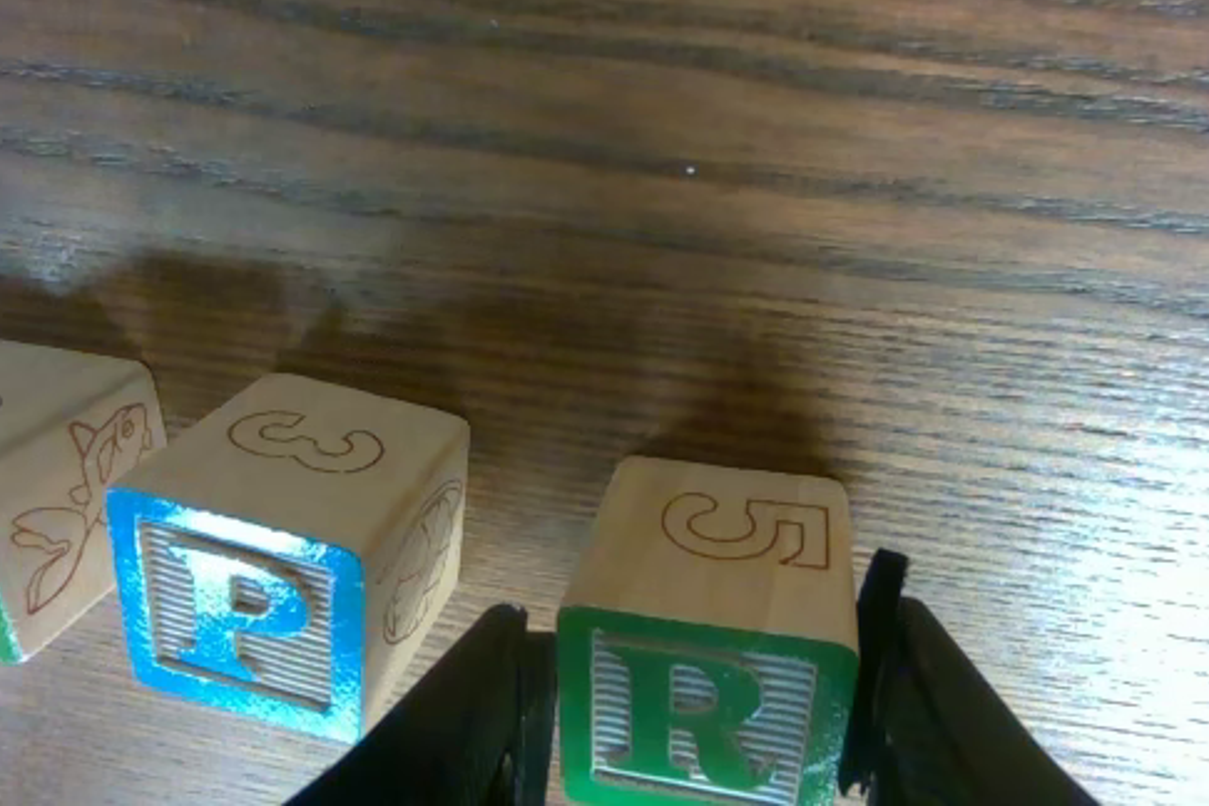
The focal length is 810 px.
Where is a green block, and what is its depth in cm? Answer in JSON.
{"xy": [705, 707], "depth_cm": 8.1}
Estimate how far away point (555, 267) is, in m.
0.099
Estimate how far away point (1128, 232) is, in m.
0.086
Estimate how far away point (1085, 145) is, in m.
0.084
